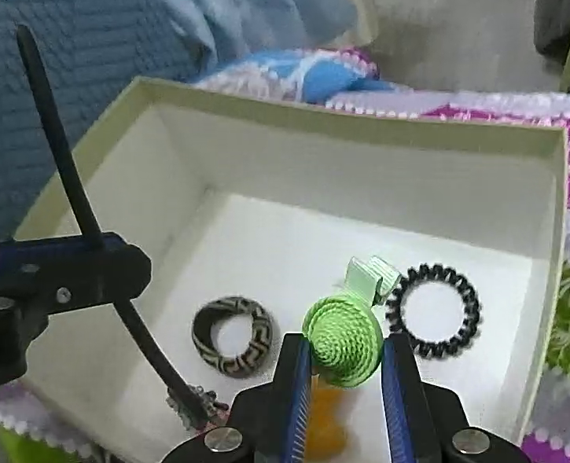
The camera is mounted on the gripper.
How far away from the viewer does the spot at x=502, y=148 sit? 186 mm
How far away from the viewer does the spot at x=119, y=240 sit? 167 mm
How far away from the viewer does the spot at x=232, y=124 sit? 264 mm
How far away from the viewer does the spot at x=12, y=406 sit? 204 mm
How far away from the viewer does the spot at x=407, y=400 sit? 90 mm
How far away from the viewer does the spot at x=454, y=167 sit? 211 mm
